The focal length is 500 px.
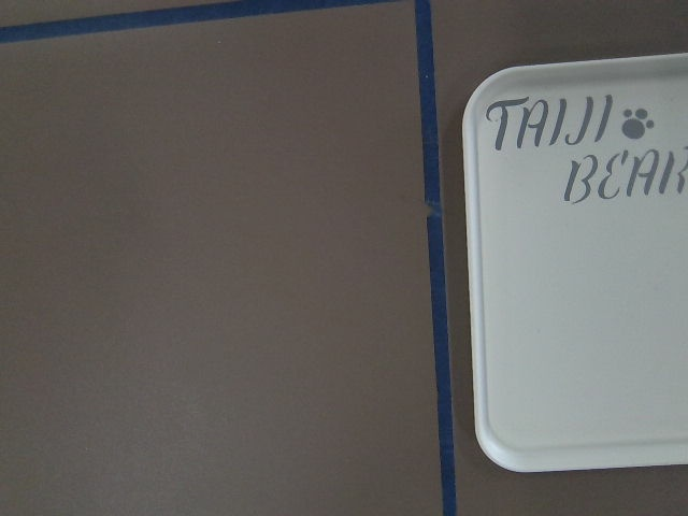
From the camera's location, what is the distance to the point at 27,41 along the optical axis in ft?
1.075

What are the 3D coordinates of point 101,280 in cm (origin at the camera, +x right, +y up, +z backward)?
(-17.0, -1.3, -35.0)

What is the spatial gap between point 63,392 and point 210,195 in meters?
0.183

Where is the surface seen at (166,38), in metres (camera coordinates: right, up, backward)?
(-0.115, 0.144, -0.323)

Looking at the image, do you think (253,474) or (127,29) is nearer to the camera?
(127,29)

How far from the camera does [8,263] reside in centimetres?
35.1

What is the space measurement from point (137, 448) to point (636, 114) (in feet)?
1.347

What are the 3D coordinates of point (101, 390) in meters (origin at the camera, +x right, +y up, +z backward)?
(-0.176, -0.094, -0.362)

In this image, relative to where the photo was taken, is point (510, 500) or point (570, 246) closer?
point (570, 246)

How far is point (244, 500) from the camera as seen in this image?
1.209 ft

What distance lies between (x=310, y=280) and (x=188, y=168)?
0.111m

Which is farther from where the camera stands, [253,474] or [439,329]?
[253,474]

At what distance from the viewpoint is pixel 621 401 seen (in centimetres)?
34.0

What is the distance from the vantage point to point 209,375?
356mm

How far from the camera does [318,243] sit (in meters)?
0.338

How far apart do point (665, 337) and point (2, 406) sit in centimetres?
47.2

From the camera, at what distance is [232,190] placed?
1.101 feet

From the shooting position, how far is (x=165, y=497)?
37.2cm

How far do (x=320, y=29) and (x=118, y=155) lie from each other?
0.157 m

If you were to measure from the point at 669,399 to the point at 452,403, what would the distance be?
0.146 meters

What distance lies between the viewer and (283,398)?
14.00 inches
